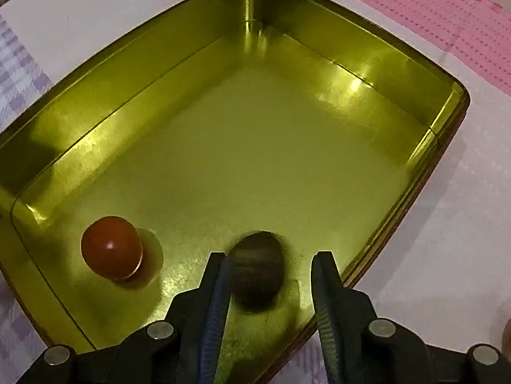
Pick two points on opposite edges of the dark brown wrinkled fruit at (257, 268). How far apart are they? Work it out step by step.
Real size: about 4.1 cm
Edge pixels: (254, 232), (262, 311)
Apparent size = sqrt((262 - 254)^2 + (311 - 232)^2) = 79 px
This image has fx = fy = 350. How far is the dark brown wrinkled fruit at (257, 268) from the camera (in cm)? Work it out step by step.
Distance = focal length * real size / apparent size = 350 * 4.1 / 79 = 18.2 cm
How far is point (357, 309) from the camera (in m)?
0.09
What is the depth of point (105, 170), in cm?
19.4
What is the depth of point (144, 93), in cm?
22.2
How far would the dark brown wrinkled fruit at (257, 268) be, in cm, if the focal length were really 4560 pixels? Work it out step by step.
Distance = focal length * real size / apparent size = 4560 * 4.1 / 79 = 236.7 cm
